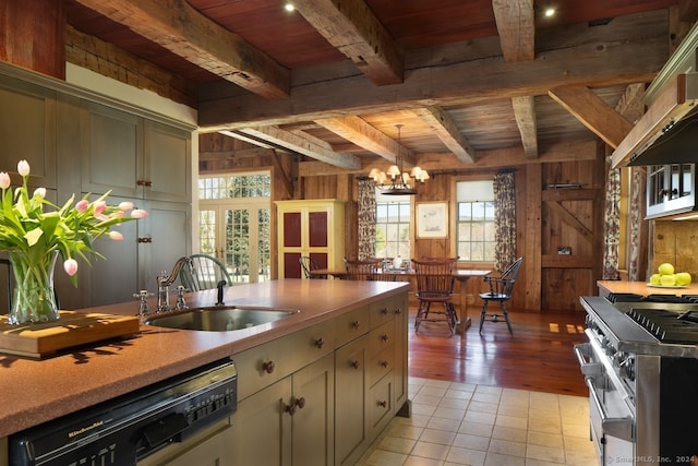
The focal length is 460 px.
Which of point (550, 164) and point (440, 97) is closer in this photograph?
point (440, 97)

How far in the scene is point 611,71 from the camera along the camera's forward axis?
2.92 meters

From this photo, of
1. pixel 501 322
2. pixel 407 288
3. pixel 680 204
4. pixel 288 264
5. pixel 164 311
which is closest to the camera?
pixel 164 311

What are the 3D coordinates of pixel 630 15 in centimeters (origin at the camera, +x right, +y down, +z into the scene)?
(173, -133, 284)

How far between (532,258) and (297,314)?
6.06 metres

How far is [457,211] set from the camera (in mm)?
7625

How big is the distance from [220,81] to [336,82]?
1086mm

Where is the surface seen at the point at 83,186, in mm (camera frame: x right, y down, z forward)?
(-1578, -279, 2744)

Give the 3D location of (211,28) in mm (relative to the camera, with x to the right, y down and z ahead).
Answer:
(-848, -1254, 2840)

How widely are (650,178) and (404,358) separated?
203cm

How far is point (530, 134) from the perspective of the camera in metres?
5.36

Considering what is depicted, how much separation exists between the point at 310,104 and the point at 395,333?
1.96 m

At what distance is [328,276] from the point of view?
744 centimetres

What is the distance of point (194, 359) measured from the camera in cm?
121

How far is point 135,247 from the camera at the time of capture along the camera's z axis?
3.11m

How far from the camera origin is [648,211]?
3020mm

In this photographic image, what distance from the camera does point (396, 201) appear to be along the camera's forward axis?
26.2 ft

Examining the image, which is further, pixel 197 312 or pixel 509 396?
pixel 509 396

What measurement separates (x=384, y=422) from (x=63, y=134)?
2465 millimetres

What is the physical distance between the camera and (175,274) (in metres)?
1.95

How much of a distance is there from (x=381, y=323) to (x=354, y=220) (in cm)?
556

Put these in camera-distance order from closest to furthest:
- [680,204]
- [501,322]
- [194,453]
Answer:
[194,453] < [680,204] < [501,322]

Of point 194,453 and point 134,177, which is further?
point 134,177
